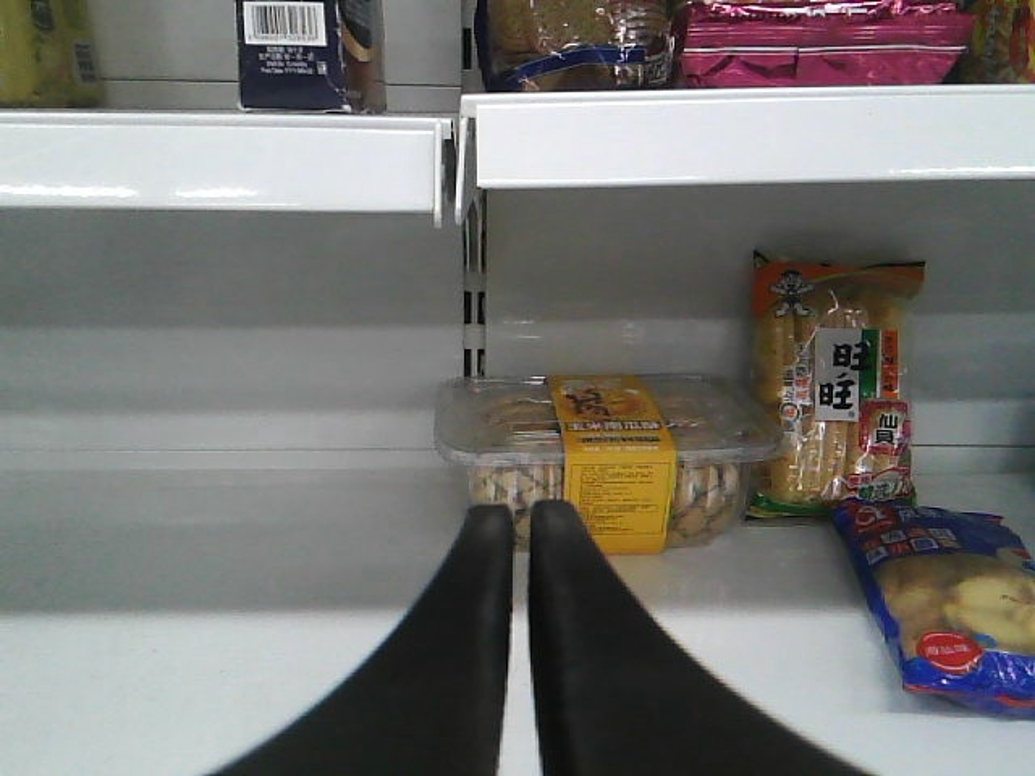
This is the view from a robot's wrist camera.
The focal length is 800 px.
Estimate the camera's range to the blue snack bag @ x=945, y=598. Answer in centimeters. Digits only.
45.6
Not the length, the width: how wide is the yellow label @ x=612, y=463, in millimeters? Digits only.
72
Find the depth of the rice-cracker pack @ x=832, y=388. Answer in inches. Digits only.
23.7
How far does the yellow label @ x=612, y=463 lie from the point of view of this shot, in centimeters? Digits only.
51.9
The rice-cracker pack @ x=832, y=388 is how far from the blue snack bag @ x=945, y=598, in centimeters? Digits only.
18.5
